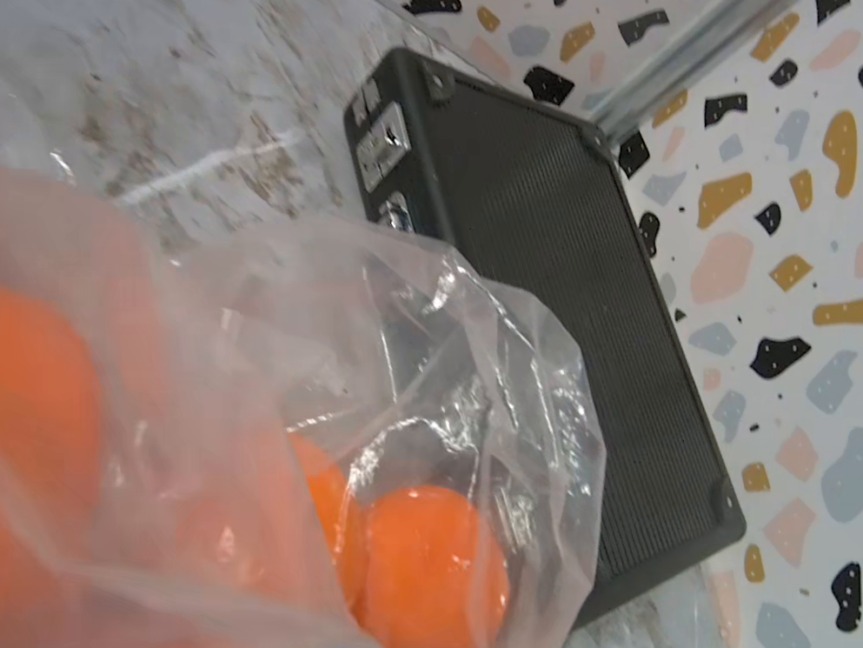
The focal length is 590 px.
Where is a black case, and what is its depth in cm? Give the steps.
Position in the image: (498, 178)
Opposite edges: (424, 57), (688, 567)
Size in pixels = √((688 - 424)² + (567 - 57)²) = 574 px
Physical size ≈ 30.3 cm
Depth = focal length · physical size / size in pixels = 590 · 30.3 / 574 = 31.1 cm
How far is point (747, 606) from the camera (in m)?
0.453
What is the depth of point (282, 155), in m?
0.329
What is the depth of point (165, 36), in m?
0.309
